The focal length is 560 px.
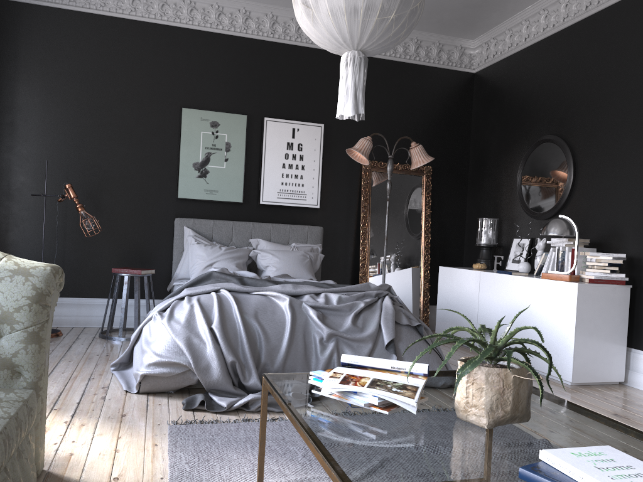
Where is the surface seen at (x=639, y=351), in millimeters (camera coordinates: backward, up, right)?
(-4819, -863, 2753)

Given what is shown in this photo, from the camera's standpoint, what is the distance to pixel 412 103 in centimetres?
736

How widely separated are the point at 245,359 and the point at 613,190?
12.3 feet

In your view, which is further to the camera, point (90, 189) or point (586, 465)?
point (90, 189)

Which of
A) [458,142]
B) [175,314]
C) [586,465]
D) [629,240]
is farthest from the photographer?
[458,142]

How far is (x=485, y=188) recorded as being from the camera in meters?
7.24

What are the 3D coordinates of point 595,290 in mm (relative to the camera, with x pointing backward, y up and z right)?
(-4719, -323, 2323)

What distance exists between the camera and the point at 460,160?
759 centimetres

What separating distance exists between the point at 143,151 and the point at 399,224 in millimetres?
3278

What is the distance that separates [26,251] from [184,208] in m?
1.77

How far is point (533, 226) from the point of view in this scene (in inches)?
247

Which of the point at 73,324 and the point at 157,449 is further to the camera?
the point at 73,324

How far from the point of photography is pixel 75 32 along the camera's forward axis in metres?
6.18

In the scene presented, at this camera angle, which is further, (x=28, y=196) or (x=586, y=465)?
(x=28, y=196)

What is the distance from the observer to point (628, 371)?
4897 mm

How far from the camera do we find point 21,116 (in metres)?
6.06

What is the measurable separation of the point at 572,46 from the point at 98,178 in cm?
533

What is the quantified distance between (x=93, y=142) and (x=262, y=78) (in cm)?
212

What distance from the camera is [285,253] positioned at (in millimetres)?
6299

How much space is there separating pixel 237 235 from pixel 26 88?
2778mm

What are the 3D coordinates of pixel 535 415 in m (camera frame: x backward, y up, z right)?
(-1.91, -0.56, 0.73)

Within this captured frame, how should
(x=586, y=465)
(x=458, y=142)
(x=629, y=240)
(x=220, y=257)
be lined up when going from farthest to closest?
1. (x=458, y=142)
2. (x=220, y=257)
3. (x=629, y=240)
4. (x=586, y=465)

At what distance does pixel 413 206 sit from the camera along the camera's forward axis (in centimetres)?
734
